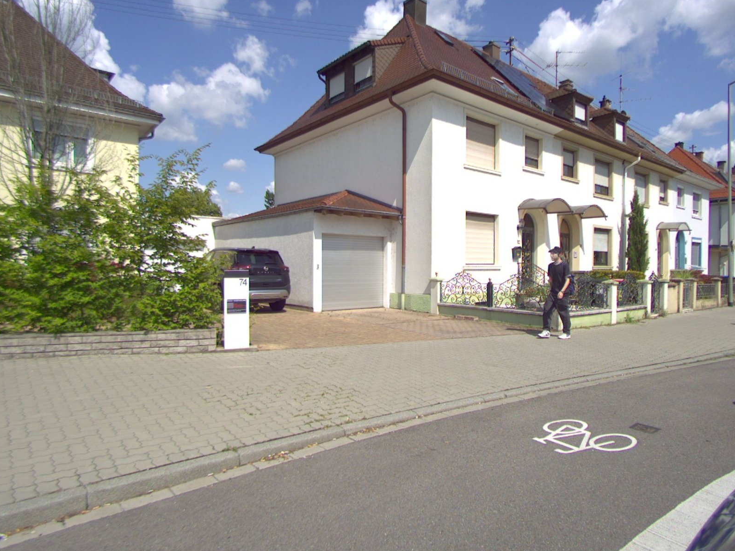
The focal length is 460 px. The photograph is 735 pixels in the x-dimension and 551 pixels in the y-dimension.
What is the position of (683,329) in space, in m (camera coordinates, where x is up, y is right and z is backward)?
(-1.17, 7.11, -10.24)

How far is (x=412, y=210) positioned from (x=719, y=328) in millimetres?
8012

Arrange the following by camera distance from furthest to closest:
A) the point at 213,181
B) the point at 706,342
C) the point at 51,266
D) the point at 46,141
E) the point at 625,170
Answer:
the point at 625,170, the point at 46,141, the point at 706,342, the point at 213,181, the point at 51,266

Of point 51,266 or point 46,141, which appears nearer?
point 51,266

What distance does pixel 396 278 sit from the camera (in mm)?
14007

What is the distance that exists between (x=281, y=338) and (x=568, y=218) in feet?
45.4

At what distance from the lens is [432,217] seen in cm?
1281

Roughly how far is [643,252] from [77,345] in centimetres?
2090

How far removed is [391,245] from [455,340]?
6200mm

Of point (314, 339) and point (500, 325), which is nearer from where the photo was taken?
point (314, 339)

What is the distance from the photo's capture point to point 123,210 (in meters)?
6.69

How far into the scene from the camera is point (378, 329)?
958cm

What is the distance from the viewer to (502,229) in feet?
48.7

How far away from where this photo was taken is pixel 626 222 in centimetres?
2059

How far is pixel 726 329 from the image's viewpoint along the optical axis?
10382mm

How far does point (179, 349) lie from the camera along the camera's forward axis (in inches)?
264

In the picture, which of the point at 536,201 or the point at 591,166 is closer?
the point at 536,201

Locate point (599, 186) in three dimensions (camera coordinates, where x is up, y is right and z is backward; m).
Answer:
(3.74, 10.17, -19.99)

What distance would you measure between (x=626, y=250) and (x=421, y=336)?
52.6 ft

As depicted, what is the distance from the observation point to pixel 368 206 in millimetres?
13205

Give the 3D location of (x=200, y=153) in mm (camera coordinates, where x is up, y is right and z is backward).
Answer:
(1727, -2448, -6744)

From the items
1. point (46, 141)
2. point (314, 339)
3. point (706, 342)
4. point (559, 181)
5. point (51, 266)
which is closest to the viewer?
point (51, 266)

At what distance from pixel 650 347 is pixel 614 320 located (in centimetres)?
284
